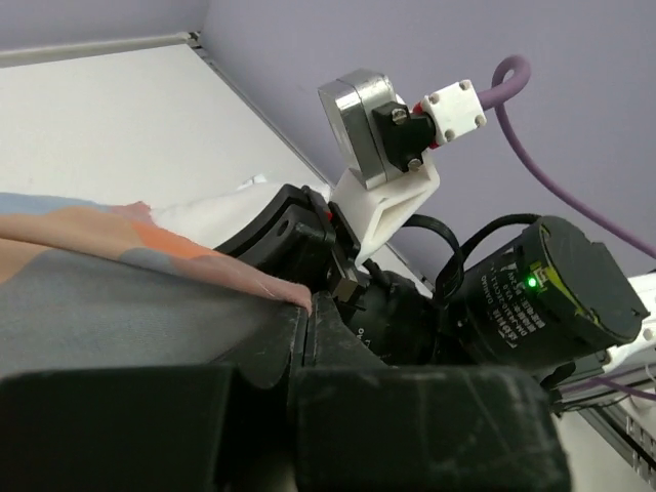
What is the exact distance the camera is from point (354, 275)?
151 millimetres

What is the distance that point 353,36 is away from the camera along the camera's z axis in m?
0.666

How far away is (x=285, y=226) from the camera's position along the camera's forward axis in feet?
0.543

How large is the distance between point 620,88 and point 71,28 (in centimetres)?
79.5

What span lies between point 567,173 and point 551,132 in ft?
0.216

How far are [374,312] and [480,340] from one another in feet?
0.158

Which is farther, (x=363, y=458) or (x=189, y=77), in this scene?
(x=189, y=77)

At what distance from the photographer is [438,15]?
0.586 meters

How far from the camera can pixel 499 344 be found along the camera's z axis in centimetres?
17.2

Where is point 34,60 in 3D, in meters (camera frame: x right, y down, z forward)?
(-0.433, -0.279, 0.580)

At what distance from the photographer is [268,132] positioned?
762 mm

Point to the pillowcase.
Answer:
[103,297]

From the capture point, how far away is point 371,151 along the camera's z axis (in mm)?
153

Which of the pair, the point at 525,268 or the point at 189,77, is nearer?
the point at 525,268

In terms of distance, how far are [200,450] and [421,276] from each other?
77.0 cm

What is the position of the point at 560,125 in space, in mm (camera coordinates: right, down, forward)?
(327, -180, 566)

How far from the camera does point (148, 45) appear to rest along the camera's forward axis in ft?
2.376
